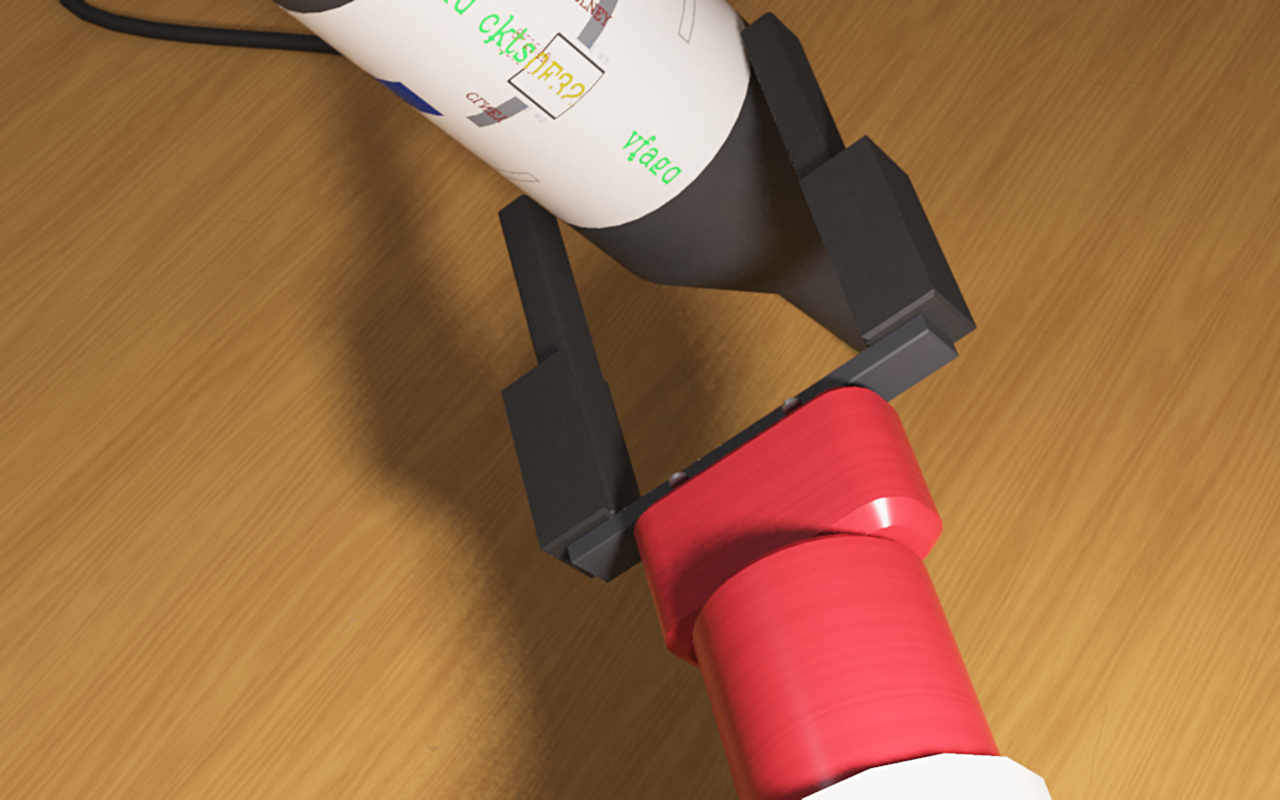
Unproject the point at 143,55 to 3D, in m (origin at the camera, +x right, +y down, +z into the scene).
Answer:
(-0.190, -0.132, 0.802)

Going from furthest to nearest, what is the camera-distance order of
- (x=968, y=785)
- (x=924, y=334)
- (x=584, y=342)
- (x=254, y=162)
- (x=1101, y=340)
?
(x=254, y=162) → (x=1101, y=340) → (x=584, y=342) → (x=924, y=334) → (x=968, y=785)

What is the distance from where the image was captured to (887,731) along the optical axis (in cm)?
42.4

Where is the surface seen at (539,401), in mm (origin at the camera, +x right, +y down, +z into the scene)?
(-26, 0, 544)

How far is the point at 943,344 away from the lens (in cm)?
48.6

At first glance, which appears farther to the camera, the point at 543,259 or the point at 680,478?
the point at 543,259

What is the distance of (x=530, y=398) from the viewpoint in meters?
0.547

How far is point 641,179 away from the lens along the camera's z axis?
1.815 feet

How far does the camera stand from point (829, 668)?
435 millimetres

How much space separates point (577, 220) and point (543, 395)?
0.188 feet

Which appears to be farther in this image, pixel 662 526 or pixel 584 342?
pixel 584 342

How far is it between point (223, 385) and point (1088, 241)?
0.308 metres

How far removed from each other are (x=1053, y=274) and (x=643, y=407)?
0.519 ft

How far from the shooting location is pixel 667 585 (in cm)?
48.7

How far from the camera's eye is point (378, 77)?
1.727ft

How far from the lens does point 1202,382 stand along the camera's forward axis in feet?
2.309

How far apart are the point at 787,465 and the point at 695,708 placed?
0.511ft

